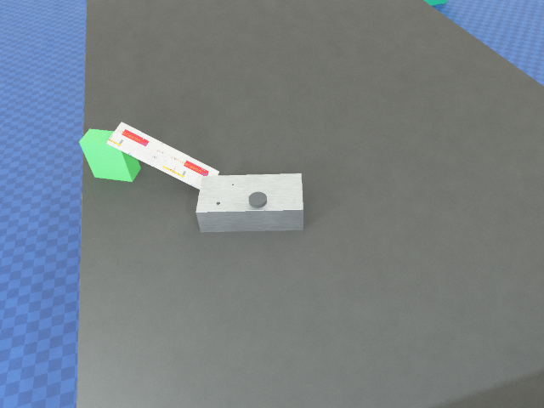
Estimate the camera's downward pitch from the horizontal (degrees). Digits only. 46
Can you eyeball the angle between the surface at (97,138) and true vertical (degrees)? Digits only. 90
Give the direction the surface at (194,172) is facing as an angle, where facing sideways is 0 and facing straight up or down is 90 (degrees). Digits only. 61
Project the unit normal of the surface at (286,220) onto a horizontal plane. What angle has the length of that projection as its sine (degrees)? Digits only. 90
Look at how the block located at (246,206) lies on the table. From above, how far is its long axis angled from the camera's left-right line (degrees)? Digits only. 0
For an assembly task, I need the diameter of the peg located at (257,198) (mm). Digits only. 34
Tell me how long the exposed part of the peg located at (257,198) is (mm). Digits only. 9
